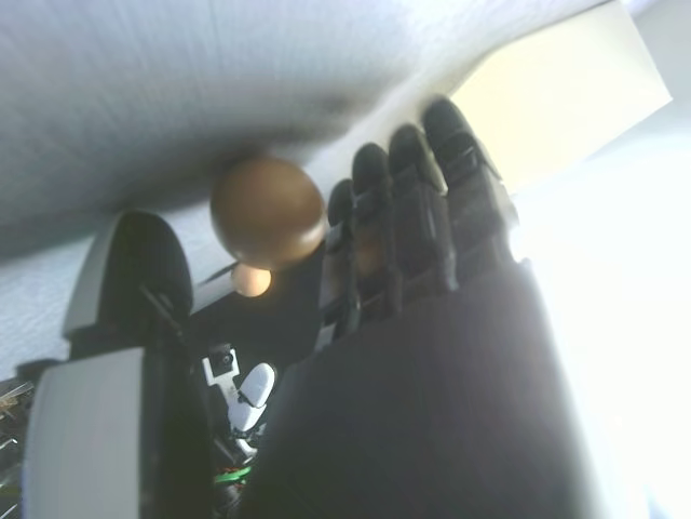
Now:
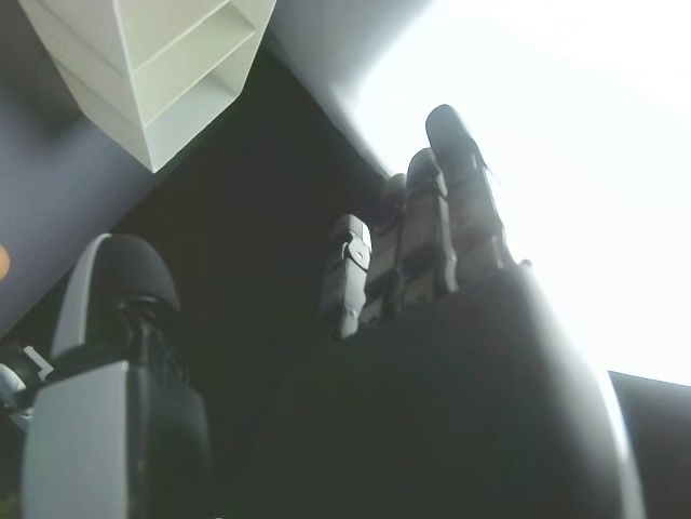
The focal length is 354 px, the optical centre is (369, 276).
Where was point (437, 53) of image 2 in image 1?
[604, 208]
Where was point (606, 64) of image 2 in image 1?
out of view
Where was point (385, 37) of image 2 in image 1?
[561, 187]
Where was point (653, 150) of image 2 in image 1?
out of view
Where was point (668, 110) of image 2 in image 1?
out of view
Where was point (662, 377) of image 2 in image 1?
out of view
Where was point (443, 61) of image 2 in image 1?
[607, 214]
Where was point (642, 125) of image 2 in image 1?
out of view
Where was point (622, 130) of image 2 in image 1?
out of view
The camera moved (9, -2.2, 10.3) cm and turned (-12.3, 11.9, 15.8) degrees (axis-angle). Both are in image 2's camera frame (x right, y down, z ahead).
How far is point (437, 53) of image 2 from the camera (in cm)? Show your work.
Same point in image 1: (604, 208)
Lens distortion: small
With the camera's turn undone = (604, 208) rotated by (12.3, -11.9, -15.8) degrees = (489, 85)
Disparity in x = 489 − 437 = 52 px
Pixels from centre = 489 − 369 = 120 px
Depth = (focal length × move right − pixels from centre × move ahead) / disparity = (354 × 9 − 120 × 10.3) / 52 = (3186 − 1236) / 52 = 1950 / 52 = 37.5 cm
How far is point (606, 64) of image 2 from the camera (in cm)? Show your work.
Same point in image 1: out of view, so can't triangulate
Estimated depth ≈ 31.3 cm
